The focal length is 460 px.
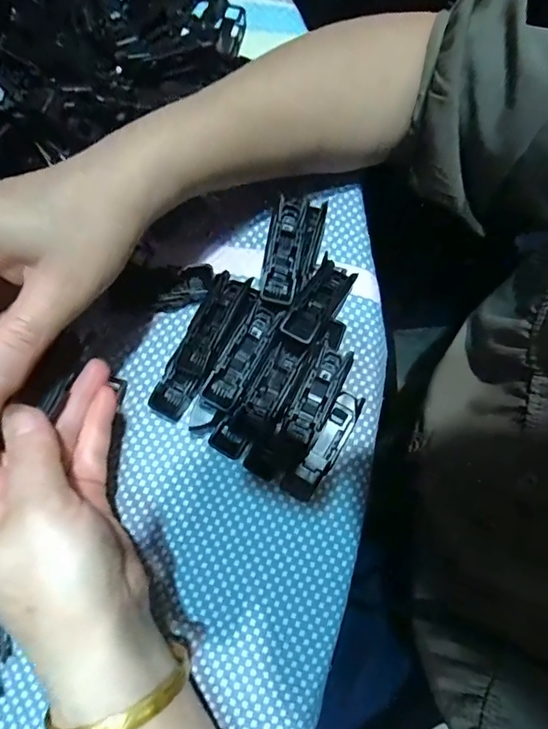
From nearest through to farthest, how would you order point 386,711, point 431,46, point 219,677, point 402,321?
point 219,677
point 431,46
point 386,711
point 402,321

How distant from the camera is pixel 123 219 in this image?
204 millimetres

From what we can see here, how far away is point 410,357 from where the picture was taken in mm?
489

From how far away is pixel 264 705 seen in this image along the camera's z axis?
0.238m

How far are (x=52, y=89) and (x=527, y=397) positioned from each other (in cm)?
31.9

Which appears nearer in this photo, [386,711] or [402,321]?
[386,711]

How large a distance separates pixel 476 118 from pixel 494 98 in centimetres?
1.2

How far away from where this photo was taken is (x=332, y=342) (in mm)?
268

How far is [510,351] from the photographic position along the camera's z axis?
0.887ft

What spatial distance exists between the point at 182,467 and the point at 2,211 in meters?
0.152

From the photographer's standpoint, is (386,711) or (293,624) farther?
(386,711)

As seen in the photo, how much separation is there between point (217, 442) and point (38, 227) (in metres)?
0.135

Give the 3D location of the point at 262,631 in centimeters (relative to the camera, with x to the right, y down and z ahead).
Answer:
(-0.5, 14.5, 24.5)

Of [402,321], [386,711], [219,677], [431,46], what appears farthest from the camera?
[402,321]

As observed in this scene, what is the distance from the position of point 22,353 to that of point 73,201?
0.214 feet

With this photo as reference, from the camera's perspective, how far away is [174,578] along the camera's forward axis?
0.826 ft

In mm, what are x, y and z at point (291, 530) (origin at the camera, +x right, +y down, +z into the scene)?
(11, 95, 256)

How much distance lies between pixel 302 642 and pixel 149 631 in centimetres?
9.1

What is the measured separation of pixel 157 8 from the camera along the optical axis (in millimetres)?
316

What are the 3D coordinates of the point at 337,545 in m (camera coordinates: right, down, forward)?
(0.037, 0.103, 0.254)

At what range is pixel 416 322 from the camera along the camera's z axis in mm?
475

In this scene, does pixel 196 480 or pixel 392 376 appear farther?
pixel 392 376

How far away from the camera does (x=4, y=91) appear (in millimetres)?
262
